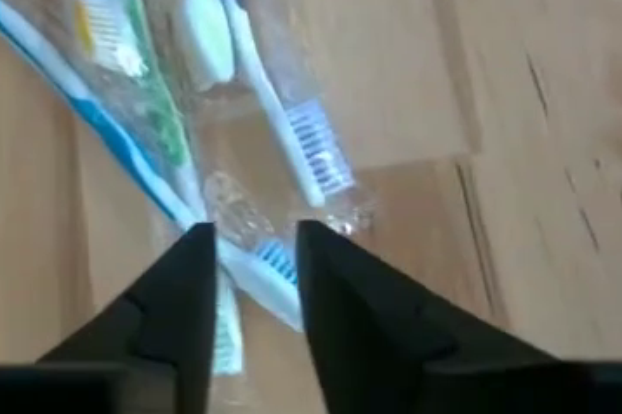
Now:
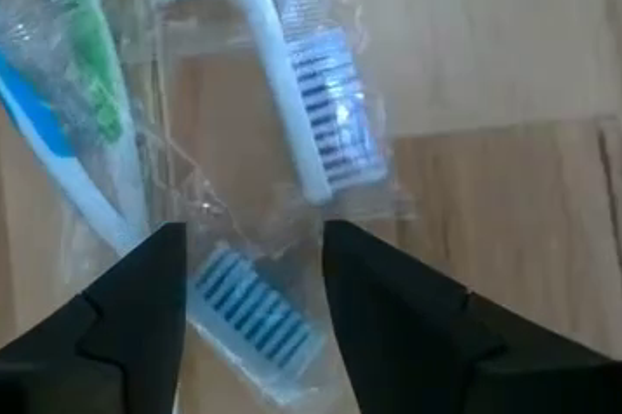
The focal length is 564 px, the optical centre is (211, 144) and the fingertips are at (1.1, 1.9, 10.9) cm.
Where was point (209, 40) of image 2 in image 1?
[234, 110]
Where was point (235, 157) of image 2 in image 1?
[258, 179]
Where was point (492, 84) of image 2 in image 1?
[393, 137]
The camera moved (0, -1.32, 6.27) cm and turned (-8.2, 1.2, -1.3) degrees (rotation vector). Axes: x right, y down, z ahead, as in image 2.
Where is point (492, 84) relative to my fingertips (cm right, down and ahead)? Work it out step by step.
Match in image 1: (393, 137)
Lens distortion: small
Without the rotation = (393, 137) rotated by (8.2, -1.2, 1.3) degrees = (383, 60)
Shift in x = 383 - 492 = -109 px
Pixels from centre = 383 - 211 = 172 px
Depth = (focal length * move right - pixels from centre * move ahead) / shift = (564 * 0 - 172 * 6.27) / (-109) = (0 - 1078.44) / (-109) = -1078.44 / (-109) = 9.9 cm
Right of the camera = (x - centre x) * depth / focal length = (492 - 211) * 9.9 / 564 = 4.9 cm
Down from the camera = (y - centre y) * depth / focal length = (84 - 144) * 9.9 / 564 = -1.1 cm
Offset = (right, down, depth) - fingertips = (4.9, -1.1, 9.9) - (1.1, 1.9, 10.9) = (3.8, -3.0, -1.0) cm
Would closing now pinch that exact spot? no
